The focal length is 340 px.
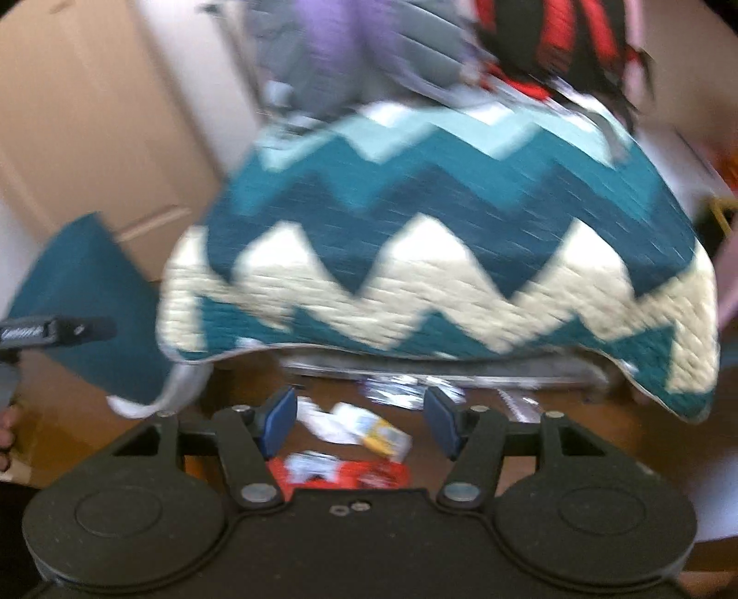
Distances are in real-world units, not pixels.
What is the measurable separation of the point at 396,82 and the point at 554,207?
0.311 m

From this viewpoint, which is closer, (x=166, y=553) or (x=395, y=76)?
(x=166, y=553)

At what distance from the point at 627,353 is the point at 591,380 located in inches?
4.64

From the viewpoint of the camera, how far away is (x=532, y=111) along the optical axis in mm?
403

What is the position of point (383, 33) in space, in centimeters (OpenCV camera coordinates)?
(2.4, -36.8, 34.3)

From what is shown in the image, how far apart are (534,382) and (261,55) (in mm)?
671

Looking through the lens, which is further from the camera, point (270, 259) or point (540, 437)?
point (270, 259)

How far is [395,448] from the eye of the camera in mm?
524

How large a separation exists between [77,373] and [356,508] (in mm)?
559

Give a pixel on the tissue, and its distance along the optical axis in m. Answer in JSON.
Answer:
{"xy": [322, 417], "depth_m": 0.603}

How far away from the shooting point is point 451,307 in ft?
1.049

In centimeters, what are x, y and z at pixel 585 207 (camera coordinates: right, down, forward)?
(21.3, -10.2, 27.2)

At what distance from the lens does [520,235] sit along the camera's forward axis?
273 mm

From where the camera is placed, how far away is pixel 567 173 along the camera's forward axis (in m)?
0.305

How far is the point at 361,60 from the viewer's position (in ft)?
1.295

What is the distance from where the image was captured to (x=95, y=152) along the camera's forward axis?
1.980 feet

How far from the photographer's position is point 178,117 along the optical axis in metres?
0.616

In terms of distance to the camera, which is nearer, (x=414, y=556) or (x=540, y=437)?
(x=414, y=556)
